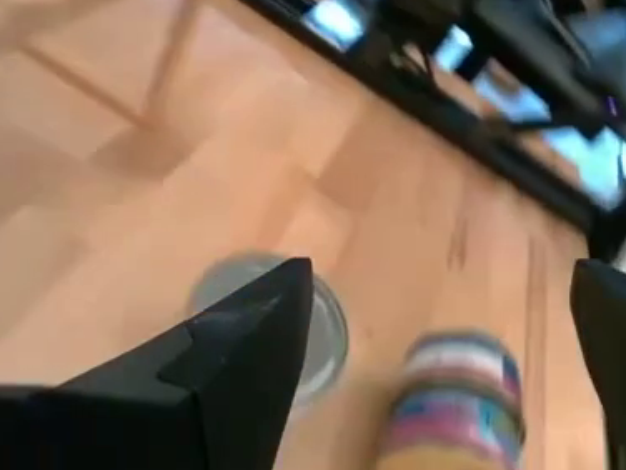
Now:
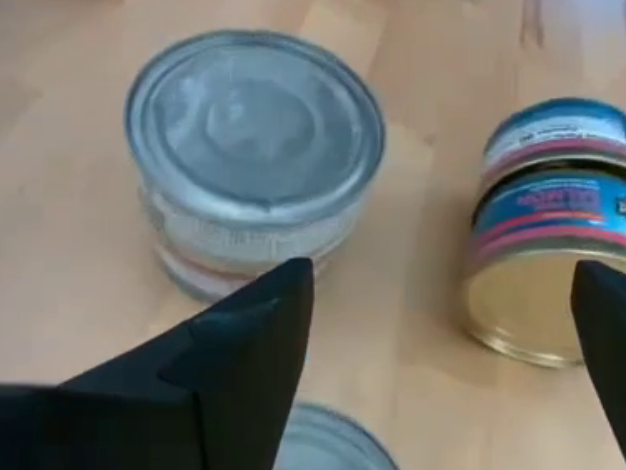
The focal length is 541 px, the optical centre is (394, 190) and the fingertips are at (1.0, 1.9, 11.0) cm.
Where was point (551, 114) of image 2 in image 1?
[456, 345]
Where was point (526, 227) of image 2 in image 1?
[426, 427]
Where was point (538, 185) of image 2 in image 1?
[439, 398]
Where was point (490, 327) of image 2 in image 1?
out of view
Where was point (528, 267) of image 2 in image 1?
[422, 461]
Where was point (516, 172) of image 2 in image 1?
[427, 385]
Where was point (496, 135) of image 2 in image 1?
[418, 346]
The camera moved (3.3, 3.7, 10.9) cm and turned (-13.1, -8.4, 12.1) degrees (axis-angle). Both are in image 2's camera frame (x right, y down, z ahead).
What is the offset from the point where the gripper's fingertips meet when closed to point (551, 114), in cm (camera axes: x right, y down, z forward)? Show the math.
Match in image 1: (456, 345)
Lens distortion: small
Corrected for the turn = (456, 345) rotated by (13.1, 8.4, -12.1) degrees = (553, 196)
Parallax in y = 196 - 114 = 82 px
Pixels from centre = 196 - 190 = 6 px
Depth = (focal length × move down - pixels from centre × move ahead) / parallax = (541 × 3.7 - 6 × 10.9) / 82 = (2001.7 - 65.4) / 82 = 1936.3 / 82 = 23.6 cm
Right of the camera = (x - centre x) × depth / focal length = (551 - 394) × 23.6 / 541 = 6.8 cm
Down from the camera = (y - centre y) × depth / focal length = (114 - 190) × 23.6 / 541 = -3.3 cm
Offset = (right, down, depth) - fingertips = (6.8, -3.3, 23.6) - (1.0, 1.9, 11.0) = (5.8, -5.2, 12.6) cm
Between the fingers? no
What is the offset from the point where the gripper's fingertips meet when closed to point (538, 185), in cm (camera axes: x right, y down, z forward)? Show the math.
Match in image 1: (439, 398)
Lens distortion: small
Corrected for the turn = (439, 398) rotated by (13.1, 8.4, -12.1) degrees = (544, 248)
Parallax in y = 248 - 185 = 63 px
Pixels from centre = 248 - 190 = 58 px
Depth = (focal length × move down - pixels from centre × move ahead) / parallax = (541 × 3.7 - 58 × 10.9) / 63 = (2001.7 - 632.2) / 63 = 1369.5 / 63 = 21.7 cm
Right of the camera = (x - centre x) × depth / focal length = (538 - 394) × 21.7 / 541 = 5.8 cm
Down from the camera = (y - centre y) × depth / focal length = (185 - 190) × 21.7 / 541 = -0.2 cm
Offset = (right, down, depth) - fingertips = (5.8, -0.2, 21.7) - (1.0, 1.9, 11.0) = (4.8, -2.1, 10.7) cm
Between the fingers? no
